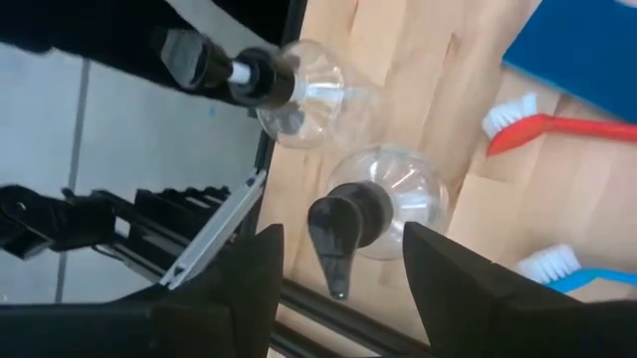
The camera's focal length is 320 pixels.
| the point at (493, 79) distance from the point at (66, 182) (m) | 2.280 |
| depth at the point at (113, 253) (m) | 0.472 |
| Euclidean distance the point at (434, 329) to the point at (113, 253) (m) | 0.512 |
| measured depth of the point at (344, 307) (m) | 0.333 |
